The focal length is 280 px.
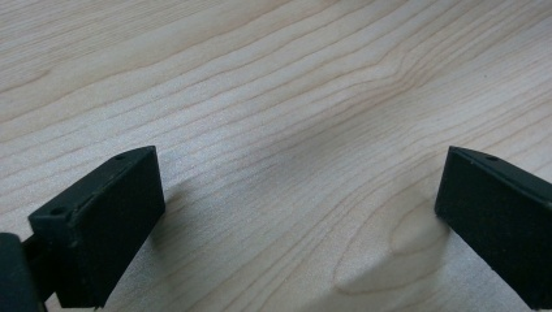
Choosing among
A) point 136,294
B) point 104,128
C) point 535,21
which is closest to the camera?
point 136,294

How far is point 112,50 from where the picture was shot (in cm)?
12.4

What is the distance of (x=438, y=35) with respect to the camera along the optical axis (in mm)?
127

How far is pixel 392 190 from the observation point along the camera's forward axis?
99 millimetres

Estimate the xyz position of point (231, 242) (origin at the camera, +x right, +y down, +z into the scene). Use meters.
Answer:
(-0.015, 0.028, 0.092)

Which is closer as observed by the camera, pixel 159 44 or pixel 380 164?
pixel 380 164

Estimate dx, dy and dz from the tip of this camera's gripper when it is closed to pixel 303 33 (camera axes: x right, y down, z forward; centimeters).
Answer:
(0.3, -6.3, 1.4)

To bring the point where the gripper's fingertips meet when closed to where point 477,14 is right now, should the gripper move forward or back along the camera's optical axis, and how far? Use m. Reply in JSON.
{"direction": "forward", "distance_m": 0.019}

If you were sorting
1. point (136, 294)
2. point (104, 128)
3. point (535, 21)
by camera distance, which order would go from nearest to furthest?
1. point (136, 294)
2. point (104, 128)
3. point (535, 21)

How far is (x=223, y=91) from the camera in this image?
0.115 metres

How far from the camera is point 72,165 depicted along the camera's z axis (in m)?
0.103

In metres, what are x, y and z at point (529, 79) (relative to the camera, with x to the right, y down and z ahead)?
(0.105, -0.032, 0.117)

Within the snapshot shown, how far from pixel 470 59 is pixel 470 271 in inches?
3.48

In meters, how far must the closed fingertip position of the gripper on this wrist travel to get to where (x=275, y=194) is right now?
0.019

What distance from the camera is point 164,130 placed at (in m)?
0.109

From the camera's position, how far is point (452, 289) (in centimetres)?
8.6

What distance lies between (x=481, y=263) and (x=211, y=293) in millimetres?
85

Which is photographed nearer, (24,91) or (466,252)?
(466,252)

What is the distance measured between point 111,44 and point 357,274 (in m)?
0.137

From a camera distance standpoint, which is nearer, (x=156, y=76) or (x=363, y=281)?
(x=363, y=281)

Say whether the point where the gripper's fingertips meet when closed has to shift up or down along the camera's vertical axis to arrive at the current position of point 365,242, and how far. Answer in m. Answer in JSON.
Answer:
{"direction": "down", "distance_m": 0.021}

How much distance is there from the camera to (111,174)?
66mm

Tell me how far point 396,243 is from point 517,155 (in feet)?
0.193

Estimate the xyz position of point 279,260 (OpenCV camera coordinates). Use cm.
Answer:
(0.1, 3.3, 9.0)

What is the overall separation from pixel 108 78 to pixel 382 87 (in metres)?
0.114

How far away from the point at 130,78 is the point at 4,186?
5.9cm

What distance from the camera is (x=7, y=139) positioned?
0.351 feet
